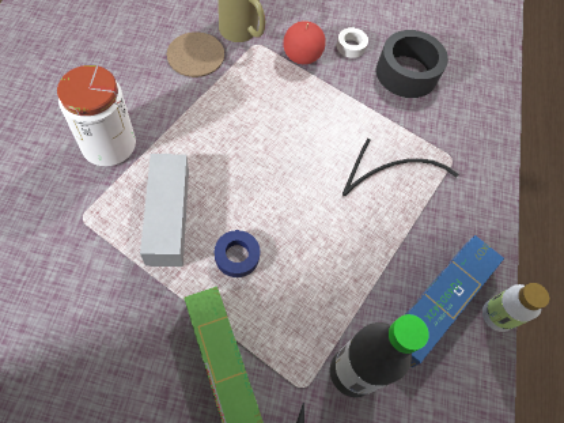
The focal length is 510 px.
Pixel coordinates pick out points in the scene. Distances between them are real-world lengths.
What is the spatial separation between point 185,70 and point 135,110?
11.2 cm

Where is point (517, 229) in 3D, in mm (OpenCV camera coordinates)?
(342, 25, 764)

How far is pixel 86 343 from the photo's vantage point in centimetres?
63.6

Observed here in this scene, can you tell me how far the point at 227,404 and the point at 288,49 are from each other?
0.544 meters

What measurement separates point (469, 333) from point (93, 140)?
0.565 m

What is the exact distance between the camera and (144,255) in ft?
2.119

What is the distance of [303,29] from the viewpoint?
809 mm

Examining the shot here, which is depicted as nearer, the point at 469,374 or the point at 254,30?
the point at 469,374

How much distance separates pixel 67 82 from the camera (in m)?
0.637

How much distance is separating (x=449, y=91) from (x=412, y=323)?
1.766ft

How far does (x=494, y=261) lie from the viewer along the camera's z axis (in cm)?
69.8

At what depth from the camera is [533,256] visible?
1535 mm

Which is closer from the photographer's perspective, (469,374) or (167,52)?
(469,374)

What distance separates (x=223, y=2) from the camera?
0.805m

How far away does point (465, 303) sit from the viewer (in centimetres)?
66.9

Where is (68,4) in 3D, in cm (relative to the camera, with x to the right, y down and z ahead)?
(-38.1, -36.9, 87.7)

